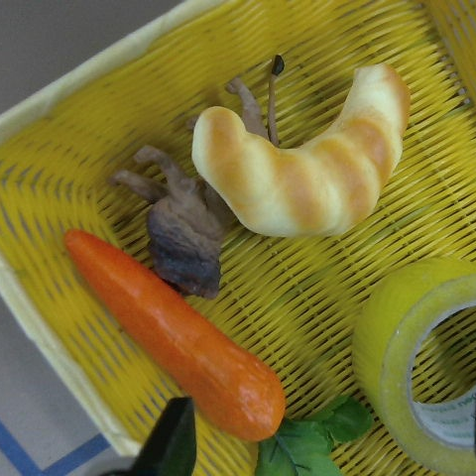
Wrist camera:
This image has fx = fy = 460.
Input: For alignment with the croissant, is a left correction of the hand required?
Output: yes
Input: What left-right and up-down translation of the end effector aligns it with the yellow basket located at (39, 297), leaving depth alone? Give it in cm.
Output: 12.3 centimeters left and 2.8 centimeters up
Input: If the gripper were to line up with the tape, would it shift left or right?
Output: right
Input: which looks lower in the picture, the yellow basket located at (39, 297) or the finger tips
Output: the finger tips
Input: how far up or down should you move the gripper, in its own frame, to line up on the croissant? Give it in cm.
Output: 8.3 centimeters up
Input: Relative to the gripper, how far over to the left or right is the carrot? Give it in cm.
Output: 7.2 centimeters left
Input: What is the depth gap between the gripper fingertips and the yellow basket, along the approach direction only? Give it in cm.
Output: roughly 4.1 centimeters
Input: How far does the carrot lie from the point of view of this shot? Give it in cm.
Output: roughly 23.2 centimeters
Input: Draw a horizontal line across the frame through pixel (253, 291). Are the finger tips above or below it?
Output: below
